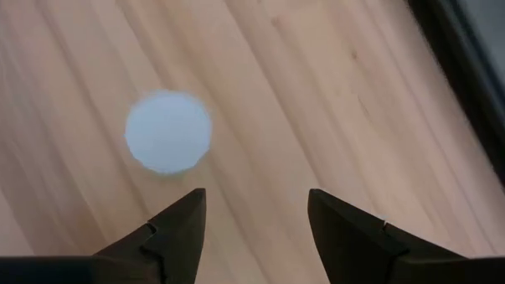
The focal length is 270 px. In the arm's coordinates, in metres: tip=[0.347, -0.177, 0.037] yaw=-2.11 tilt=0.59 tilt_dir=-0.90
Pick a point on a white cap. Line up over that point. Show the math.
White cap: pixel (168, 132)
Going straight down, the gripper lands at: (236, 200)
Gap right in the picture ≈ -0.038 m
Gap up in the picture ≈ 0.020 m
Picture right, in the arm's axes = (cos(yaw), sin(yaw)) = (cos(-2.11), sin(-2.11)) = (-0.513, -0.858)
Picture up, in the arm's axes = (-sin(yaw), cos(yaw)) = (0.858, -0.513)
Move = gap right · picture right + gap up · picture up = -0.038 · (-0.513, -0.858) + 0.020 · (0.858, -0.513) = (0.037, 0.022) m
Target = tip + move = (0.347, -0.177) + (0.037, 0.022) = (0.384, -0.155) m
Length of the move = √(0.037² + 0.022²) = 0.043 m
Lined up before the move (within 0.02 m)? 0.043 ≥ 0.02, so no
